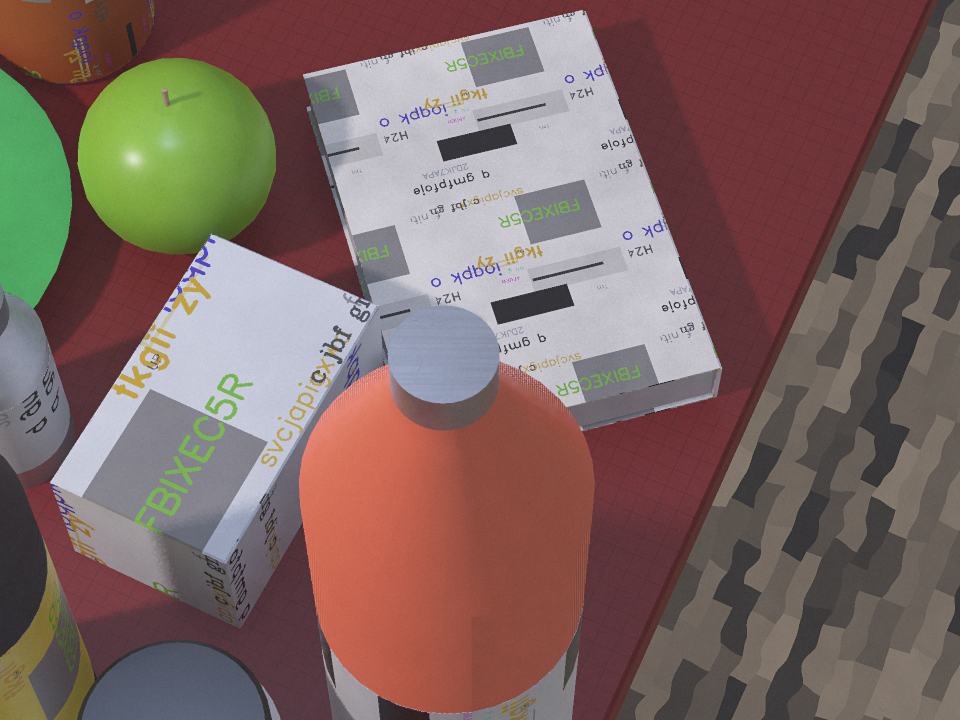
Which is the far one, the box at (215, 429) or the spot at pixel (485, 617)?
box at (215, 429)
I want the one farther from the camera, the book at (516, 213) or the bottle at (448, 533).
book
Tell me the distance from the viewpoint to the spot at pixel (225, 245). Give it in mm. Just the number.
937
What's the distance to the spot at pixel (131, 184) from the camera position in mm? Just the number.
953
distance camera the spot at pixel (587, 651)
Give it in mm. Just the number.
922
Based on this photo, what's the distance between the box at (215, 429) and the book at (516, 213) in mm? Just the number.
173
